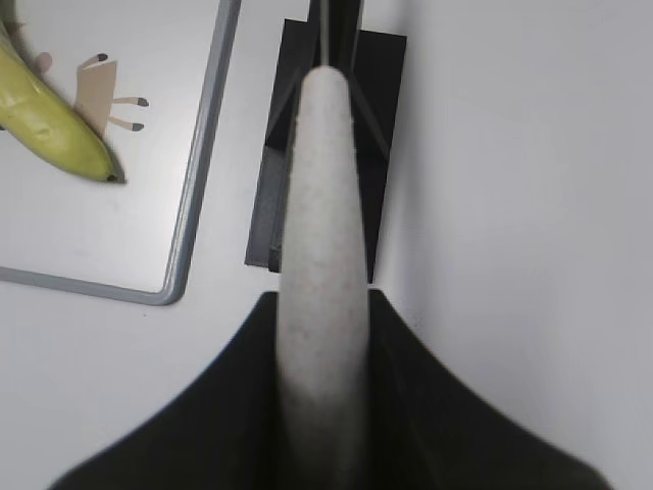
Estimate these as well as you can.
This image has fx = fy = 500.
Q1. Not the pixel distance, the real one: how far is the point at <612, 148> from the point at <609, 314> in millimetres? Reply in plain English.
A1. The point at <612, 148> and the point at <609, 314> sit about 102 mm from each other.

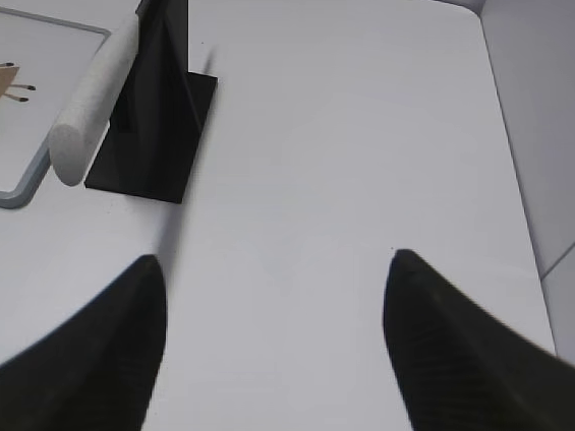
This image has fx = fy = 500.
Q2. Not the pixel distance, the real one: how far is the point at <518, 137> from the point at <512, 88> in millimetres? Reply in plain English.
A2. The point at <518, 137> and the point at <512, 88> sit about 64 mm from each other.

